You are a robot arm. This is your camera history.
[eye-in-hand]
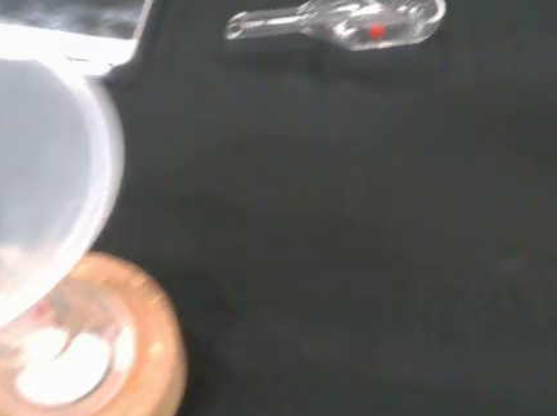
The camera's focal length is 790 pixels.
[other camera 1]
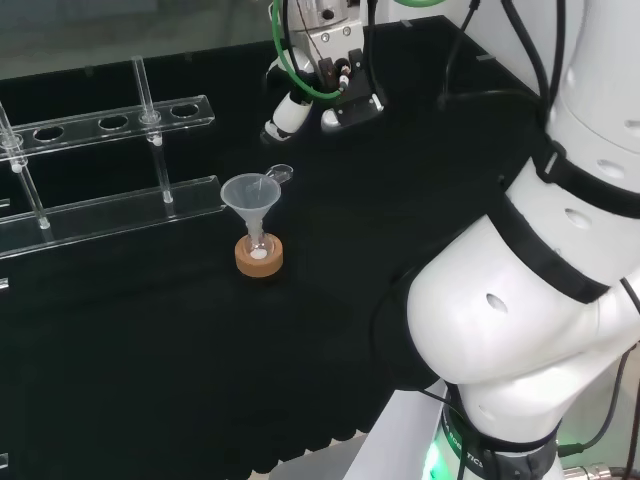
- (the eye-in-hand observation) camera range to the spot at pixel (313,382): 0.310 meters.
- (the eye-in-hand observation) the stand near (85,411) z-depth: 0.277 meters.
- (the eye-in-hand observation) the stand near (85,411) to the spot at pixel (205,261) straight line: 0.082 meters.
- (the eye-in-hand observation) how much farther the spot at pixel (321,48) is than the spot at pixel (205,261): 0.056 meters.
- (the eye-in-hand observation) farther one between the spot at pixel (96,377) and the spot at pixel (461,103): The spot at pixel (461,103).
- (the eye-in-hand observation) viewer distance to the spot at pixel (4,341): 0.278 meters.
